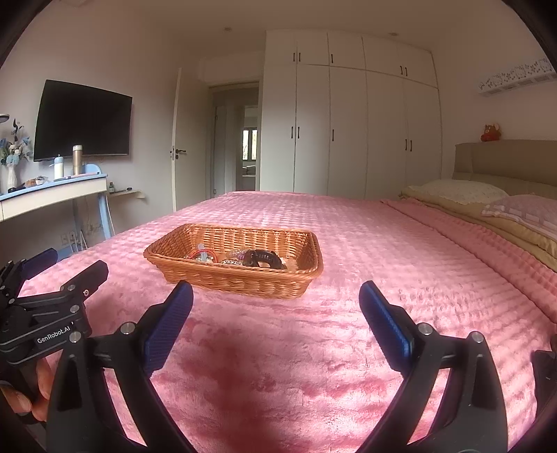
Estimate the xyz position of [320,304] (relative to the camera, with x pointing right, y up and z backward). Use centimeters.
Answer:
(6.4, -11.6, -30.4)

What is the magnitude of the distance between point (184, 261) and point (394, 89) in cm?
257.7

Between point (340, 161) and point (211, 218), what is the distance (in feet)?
5.670

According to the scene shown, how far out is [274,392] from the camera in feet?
0.506

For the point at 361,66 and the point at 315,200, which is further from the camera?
the point at 361,66

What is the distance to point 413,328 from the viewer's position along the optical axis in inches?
2.51

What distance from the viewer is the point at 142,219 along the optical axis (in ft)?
6.032

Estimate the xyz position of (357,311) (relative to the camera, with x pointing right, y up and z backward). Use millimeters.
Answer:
(116, -124, -281)

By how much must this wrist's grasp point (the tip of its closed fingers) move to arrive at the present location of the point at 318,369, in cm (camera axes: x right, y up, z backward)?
(4.0, -11.1, -5.5)

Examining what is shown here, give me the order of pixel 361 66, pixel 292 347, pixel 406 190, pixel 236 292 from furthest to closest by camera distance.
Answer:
1. pixel 361 66
2. pixel 406 190
3. pixel 236 292
4. pixel 292 347

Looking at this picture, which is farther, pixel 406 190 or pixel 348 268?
pixel 406 190

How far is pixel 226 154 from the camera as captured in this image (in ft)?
12.943

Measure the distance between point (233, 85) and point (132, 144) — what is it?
5.700 feet

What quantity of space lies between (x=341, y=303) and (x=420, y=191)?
52.48 inches

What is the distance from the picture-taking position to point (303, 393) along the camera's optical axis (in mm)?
154

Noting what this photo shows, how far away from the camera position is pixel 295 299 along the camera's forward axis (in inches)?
12.44

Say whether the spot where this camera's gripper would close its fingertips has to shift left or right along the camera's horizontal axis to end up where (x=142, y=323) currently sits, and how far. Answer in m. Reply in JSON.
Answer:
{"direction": "left", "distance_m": 0.055}

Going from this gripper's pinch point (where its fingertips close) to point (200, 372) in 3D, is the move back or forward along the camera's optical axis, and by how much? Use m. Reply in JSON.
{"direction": "forward", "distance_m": 0.039}

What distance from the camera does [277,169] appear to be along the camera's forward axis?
7.197 feet

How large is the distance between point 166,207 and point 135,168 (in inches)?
24.33

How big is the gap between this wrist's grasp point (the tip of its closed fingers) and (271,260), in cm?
25.5

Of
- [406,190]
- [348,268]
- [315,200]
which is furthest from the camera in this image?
[406,190]

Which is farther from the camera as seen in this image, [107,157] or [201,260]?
[107,157]

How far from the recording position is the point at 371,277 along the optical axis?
37.7 centimetres

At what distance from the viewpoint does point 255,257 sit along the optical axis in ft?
1.092

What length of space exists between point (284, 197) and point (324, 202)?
10.13 inches

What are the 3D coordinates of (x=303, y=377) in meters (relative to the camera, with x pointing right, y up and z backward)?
(0.025, -0.149, -0.173)
